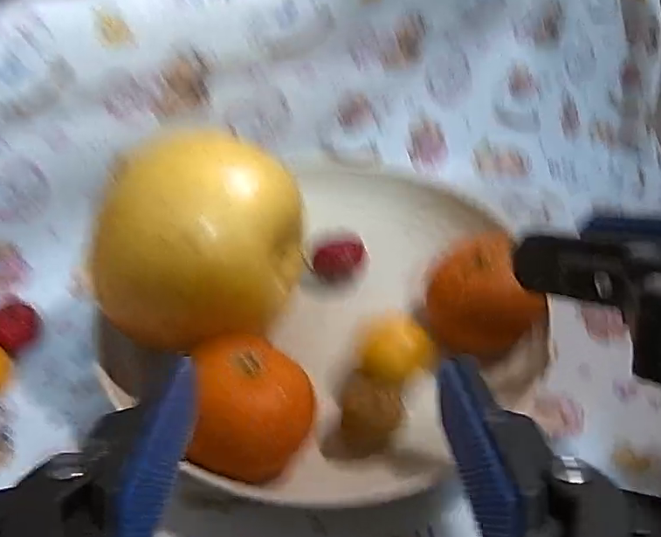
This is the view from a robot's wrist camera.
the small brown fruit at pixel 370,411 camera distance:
185 mm
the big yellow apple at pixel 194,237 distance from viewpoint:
171 mm
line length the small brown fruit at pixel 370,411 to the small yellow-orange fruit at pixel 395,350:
25 mm
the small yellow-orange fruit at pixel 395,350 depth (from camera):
196 mm
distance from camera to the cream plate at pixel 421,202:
286 mm
